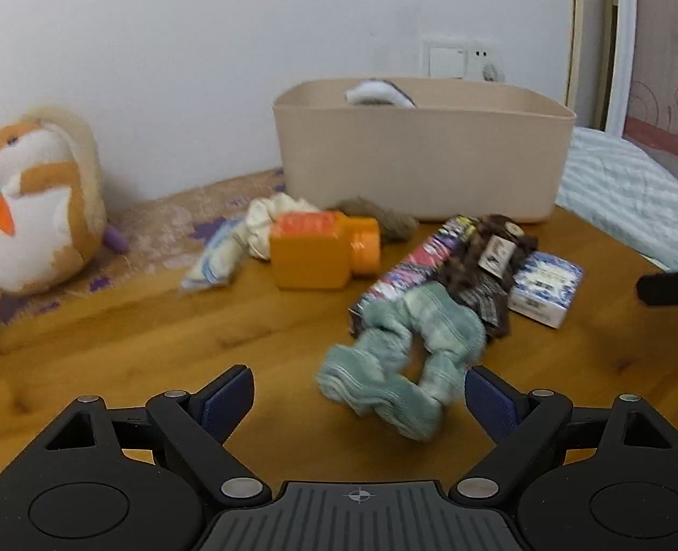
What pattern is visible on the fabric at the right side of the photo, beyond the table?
The fabric bears pale blue and white stripes.
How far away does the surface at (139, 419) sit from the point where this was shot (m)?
0.09
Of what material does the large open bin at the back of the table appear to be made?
The bin appears to be made of smooth, moulded plastic.
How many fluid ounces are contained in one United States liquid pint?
16 fluid ounces
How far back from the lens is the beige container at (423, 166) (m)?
0.34
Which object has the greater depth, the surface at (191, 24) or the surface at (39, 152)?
surface at (191, 24)
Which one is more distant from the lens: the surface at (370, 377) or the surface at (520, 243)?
surface at (520, 243)
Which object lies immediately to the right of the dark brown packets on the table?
A small blue and white box
